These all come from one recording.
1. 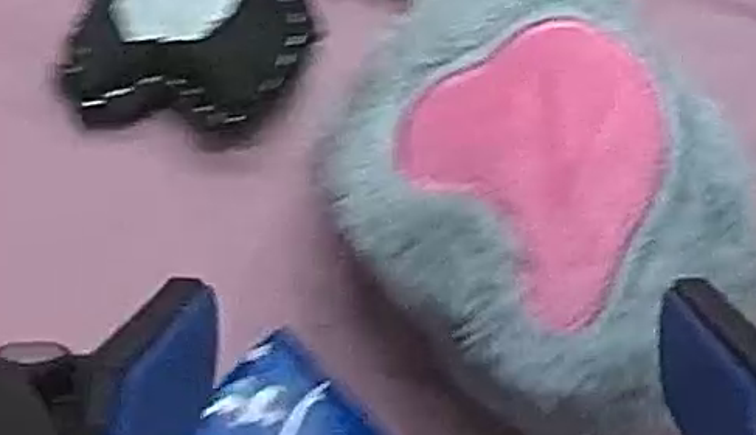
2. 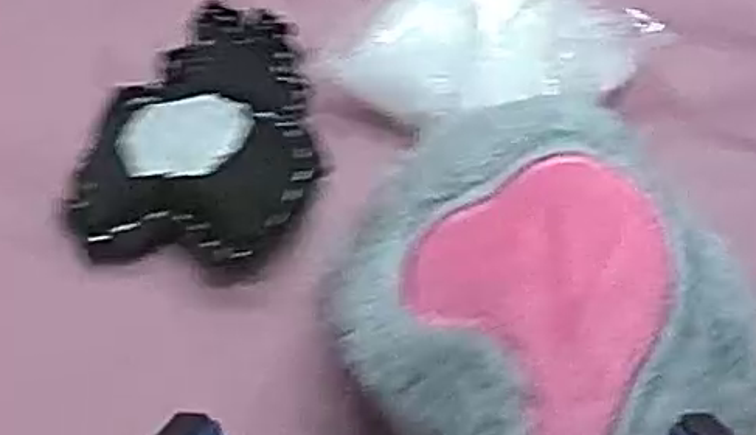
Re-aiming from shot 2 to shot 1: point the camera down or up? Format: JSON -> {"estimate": "down"}
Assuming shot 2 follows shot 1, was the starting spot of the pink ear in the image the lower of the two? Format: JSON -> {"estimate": "no"}
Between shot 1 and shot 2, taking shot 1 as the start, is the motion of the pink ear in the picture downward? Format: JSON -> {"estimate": "yes"}
